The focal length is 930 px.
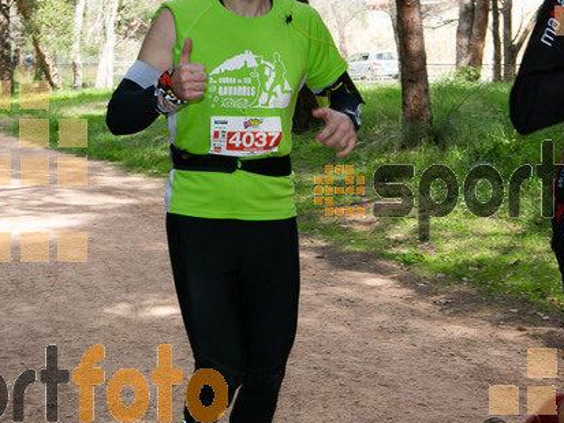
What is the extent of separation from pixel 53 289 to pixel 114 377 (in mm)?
2276

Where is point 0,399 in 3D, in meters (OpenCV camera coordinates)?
(-1.55, 1.03, 5.09)

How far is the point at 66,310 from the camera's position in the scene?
6.88 m

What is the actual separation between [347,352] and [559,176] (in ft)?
10.4

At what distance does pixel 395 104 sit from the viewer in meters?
18.5

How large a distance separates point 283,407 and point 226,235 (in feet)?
6.40

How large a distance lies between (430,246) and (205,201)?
6234 millimetres

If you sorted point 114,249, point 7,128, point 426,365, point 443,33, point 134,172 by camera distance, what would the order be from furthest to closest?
point 443,33, point 7,128, point 134,172, point 114,249, point 426,365

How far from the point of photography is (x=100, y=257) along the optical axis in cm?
874

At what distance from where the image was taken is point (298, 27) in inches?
139

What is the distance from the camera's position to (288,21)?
3499 mm

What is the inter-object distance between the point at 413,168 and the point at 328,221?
78.1 inches

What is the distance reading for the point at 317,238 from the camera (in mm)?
9979

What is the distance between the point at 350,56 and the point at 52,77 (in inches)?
954

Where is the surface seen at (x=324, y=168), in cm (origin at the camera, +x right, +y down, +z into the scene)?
(60, -61, 1328)

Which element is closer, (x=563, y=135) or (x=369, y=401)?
(x=369, y=401)

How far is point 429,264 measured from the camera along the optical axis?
8.71 m

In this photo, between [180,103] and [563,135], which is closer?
[180,103]

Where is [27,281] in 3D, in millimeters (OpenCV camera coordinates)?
(-2139, 592, 7787)

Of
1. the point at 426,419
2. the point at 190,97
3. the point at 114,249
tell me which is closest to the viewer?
the point at 190,97

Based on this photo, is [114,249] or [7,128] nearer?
[114,249]

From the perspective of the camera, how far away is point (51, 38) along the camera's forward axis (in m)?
37.6

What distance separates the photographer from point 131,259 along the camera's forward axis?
863 centimetres
